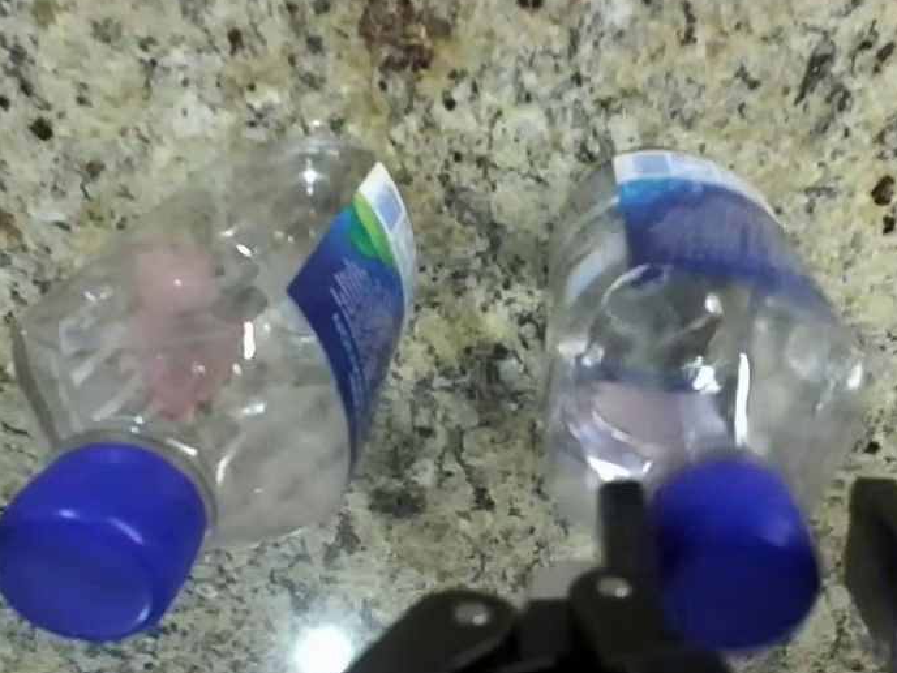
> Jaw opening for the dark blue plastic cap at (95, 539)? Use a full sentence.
In reality, the dark blue plastic cap at (95, 539) is 2.9 cm wide.
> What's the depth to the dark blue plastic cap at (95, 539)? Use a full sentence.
The distance from the camera to the dark blue plastic cap at (95, 539) is 15.3 cm.
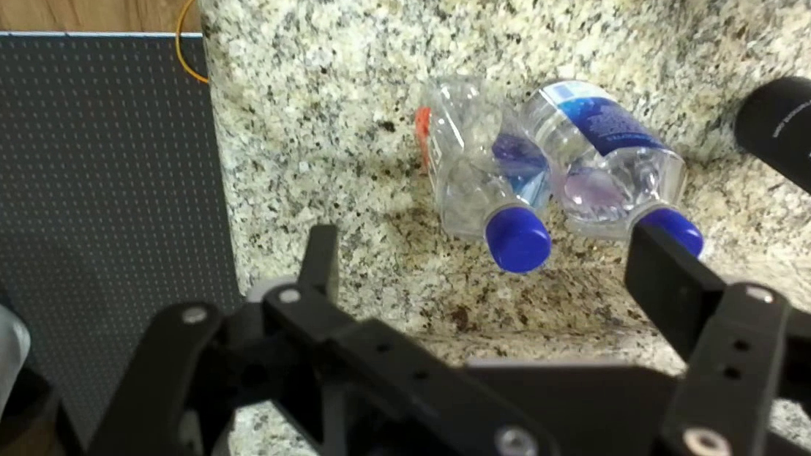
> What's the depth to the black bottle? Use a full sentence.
The distance from the camera to the black bottle is 40.2 cm.
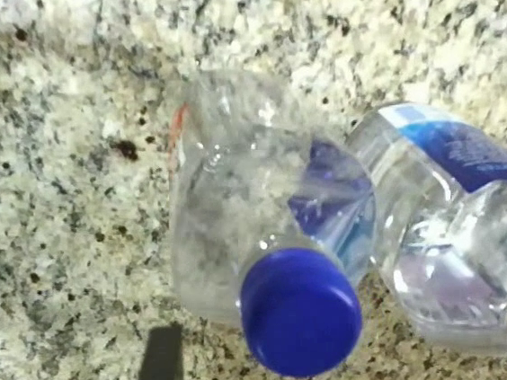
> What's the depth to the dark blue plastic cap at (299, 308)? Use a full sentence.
The distance from the camera to the dark blue plastic cap at (299, 308) is 15.9 cm.
